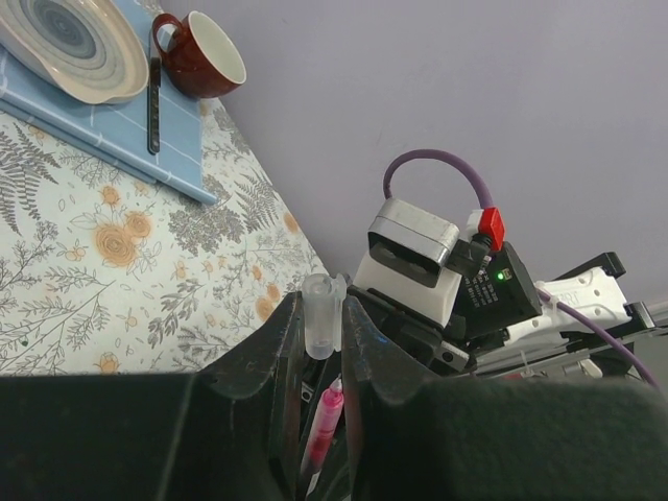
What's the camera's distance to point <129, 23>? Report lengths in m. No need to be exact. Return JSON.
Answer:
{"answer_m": 0.55}
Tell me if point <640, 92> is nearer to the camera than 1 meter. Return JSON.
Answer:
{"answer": true}
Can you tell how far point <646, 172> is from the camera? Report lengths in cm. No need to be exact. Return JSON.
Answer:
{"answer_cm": 62}
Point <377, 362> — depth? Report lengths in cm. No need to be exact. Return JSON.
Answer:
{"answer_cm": 8}
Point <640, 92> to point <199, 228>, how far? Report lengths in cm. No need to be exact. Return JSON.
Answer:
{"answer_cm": 64}
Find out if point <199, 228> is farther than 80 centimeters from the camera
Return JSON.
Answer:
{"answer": false}
